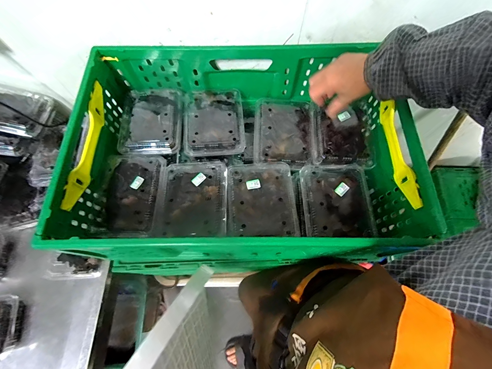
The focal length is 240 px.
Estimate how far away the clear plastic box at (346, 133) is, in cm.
54.1
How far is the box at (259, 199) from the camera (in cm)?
48.5
